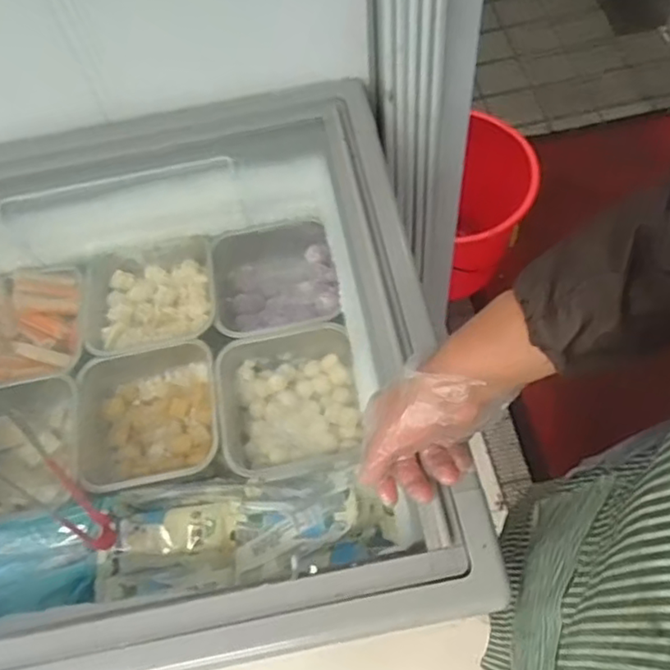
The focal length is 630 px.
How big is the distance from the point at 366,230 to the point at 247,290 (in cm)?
31.5

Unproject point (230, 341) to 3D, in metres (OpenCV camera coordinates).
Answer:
(-0.130, 0.008, 0.783)

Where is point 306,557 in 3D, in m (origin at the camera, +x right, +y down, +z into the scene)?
(-0.030, 0.232, 0.657)

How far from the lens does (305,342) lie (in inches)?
31.89

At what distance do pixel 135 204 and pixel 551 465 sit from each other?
3.601 feet

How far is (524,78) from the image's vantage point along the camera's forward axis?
1830 millimetres

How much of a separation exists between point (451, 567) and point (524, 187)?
113.3 cm

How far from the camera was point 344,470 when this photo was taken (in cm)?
71.8

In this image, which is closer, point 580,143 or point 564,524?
point 564,524

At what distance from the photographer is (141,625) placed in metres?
0.513

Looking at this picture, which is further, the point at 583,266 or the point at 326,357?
the point at 326,357

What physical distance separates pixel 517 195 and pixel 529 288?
111.4 centimetres

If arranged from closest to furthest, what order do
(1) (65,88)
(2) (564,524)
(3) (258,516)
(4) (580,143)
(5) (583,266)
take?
1. (5) (583,266)
2. (2) (564,524)
3. (3) (258,516)
4. (1) (65,88)
5. (4) (580,143)

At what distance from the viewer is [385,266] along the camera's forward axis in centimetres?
62.3

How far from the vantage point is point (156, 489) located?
74.4 centimetres

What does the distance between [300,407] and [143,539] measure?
0.787 ft

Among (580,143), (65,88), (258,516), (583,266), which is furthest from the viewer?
(580,143)

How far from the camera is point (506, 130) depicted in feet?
4.599

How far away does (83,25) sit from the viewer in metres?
0.710

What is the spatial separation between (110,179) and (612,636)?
2.370 ft

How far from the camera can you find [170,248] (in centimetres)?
88.7

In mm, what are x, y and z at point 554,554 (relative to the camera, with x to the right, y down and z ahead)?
(158, 158, 455)

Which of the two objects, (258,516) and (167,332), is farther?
(167,332)
